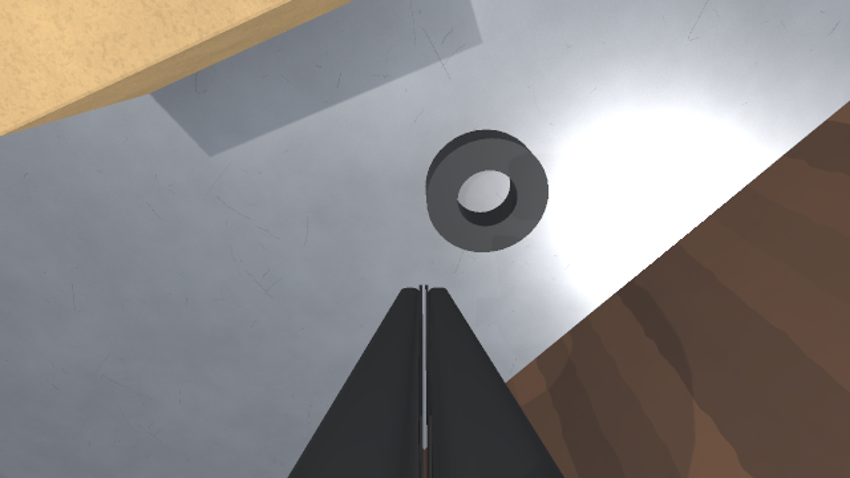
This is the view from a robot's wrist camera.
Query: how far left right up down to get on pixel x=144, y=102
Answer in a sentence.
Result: The lateral and vertical move bringing the gripper in line with pixel x=144, y=102 is 0.142m left and 0.027m up.
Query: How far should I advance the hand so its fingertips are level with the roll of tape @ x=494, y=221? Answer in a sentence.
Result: The roll of tape @ x=494, y=221 lies ahead of the gripper tips, along the gripper axis, by 0.129m.
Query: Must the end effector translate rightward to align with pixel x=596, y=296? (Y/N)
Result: Y.
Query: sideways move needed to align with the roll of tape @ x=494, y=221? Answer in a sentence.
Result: Measured left/right from the fingertips, the roll of tape @ x=494, y=221 sits 0.040m right.
